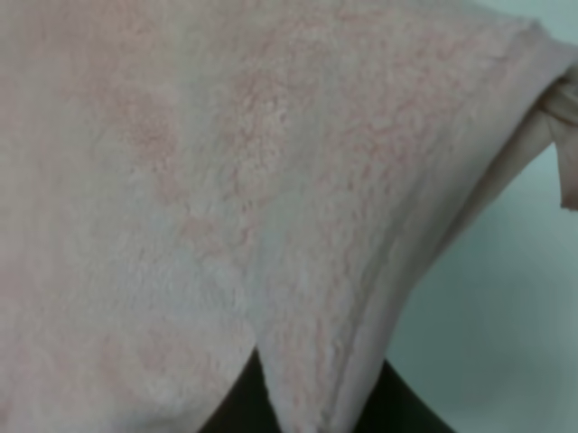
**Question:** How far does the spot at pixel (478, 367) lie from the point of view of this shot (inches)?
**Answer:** 12.9 inches

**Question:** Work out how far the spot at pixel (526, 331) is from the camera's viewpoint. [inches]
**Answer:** 13.1 inches

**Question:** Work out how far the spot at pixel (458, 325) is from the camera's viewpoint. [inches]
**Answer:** 12.6 inches

